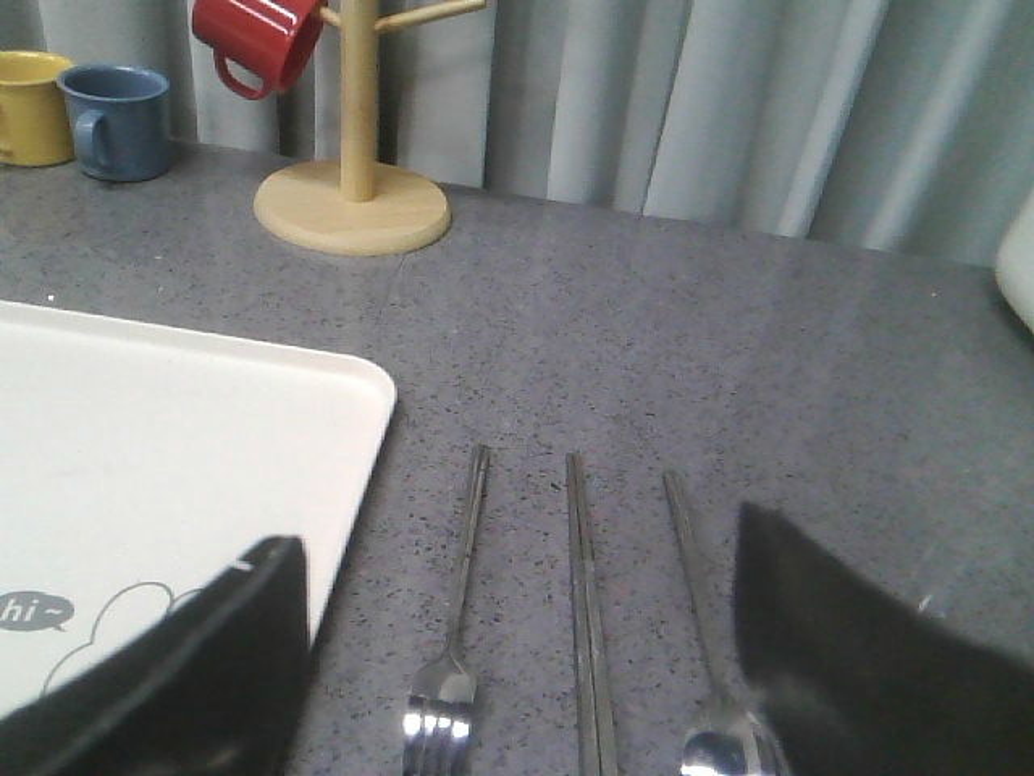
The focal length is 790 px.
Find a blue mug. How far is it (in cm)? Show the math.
Position in the image: (117, 104)
Edge pixels: (112, 66), (115, 181)
Apparent size = sqrt((115 - 112)**2 + (181 - 66)**2) = 115 px
True size ~ 9.0 cm
Distance from the camera = focal length * true size / apparent size = 790 * 9.0 / 115 = 61.8 cm
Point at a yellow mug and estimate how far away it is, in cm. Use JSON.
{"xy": [34, 120], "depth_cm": 59.4}
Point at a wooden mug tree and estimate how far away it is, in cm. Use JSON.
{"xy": [353, 202], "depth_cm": 60.7}
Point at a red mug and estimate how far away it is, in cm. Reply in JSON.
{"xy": [267, 36], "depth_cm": 52.1}
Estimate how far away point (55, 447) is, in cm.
38.4
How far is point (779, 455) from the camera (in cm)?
45.1
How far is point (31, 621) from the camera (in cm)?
31.1
